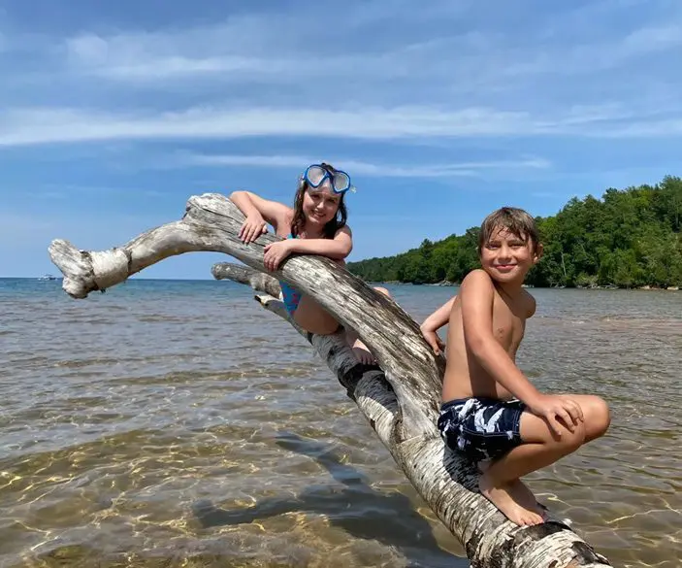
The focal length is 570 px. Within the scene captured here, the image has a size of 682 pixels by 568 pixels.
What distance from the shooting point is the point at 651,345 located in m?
15.1

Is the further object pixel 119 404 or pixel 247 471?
pixel 119 404

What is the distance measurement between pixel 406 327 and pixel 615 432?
5055 mm

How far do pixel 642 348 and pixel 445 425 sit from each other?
1378 centimetres

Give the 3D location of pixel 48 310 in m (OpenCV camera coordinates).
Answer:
(-13.10, 1.18, 25.64)

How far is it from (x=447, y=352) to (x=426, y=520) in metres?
2.37

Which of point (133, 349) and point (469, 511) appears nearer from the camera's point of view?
point (469, 511)

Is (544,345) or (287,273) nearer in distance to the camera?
(287,273)

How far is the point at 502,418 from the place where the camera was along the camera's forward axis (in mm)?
2549

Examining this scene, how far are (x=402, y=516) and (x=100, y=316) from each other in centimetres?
2023

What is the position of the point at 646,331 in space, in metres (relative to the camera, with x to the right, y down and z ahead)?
(10.01, 1.56, 18.72)

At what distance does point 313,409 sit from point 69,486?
3646 mm

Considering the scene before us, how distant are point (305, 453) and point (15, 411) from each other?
420 cm

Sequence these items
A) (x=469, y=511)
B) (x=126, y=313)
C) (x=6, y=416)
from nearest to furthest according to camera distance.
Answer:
(x=469, y=511) < (x=6, y=416) < (x=126, y=313)

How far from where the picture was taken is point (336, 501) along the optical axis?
5.14 meters

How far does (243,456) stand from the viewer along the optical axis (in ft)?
20.4

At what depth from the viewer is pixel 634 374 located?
1086cm

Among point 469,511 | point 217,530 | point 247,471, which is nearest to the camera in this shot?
point 469,511

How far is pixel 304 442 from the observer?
22.1 ft

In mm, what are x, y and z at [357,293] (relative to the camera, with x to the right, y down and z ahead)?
(100, 59, 3475)

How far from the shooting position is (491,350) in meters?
2.63

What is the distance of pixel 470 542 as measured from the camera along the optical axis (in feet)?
8.25

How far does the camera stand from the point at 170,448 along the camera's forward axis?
642cm
